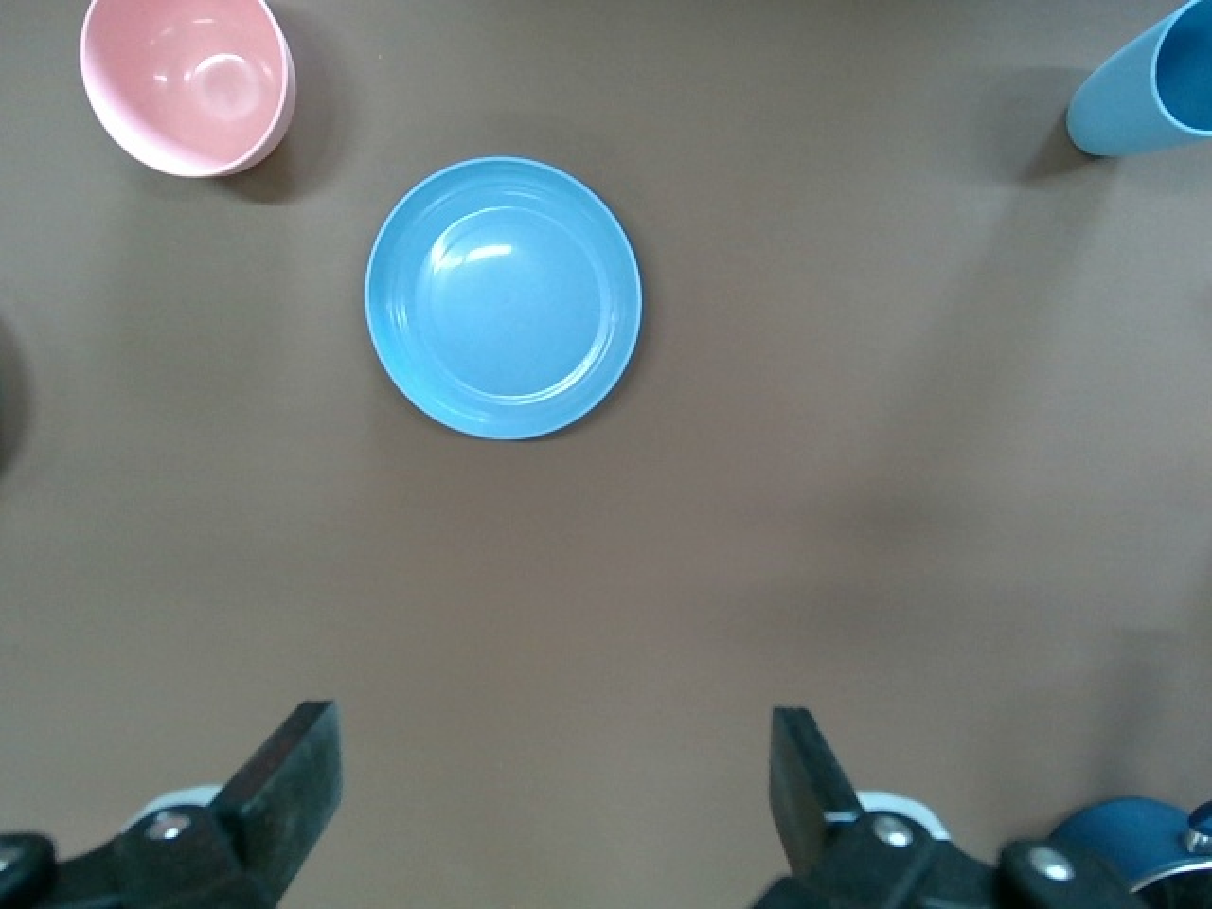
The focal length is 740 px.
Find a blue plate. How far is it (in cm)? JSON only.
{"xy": [506, 300], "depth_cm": 54.2}
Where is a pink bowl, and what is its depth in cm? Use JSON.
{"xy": [188, 80], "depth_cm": 51.6}
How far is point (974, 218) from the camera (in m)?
0.529
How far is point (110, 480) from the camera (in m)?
0.577
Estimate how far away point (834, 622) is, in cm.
58.4
